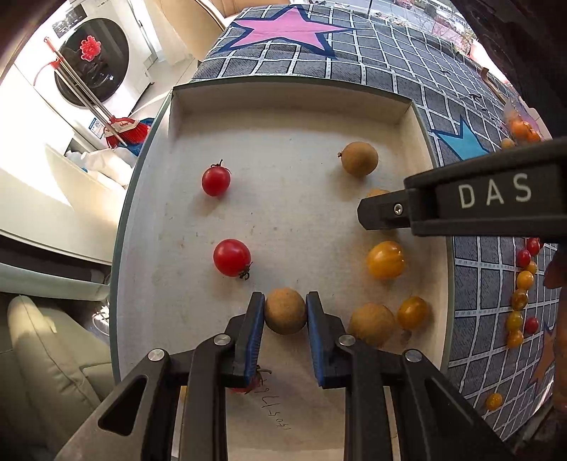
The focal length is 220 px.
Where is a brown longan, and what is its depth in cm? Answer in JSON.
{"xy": [285, 316], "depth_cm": 10.7}
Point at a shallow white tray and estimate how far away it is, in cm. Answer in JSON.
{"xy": [284, 106], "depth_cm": 16.7}
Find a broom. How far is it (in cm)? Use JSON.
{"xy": [124, 128], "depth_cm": 61.5}
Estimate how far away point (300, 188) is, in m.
0.15
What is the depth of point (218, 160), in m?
0.16
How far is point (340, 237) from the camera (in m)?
0.14
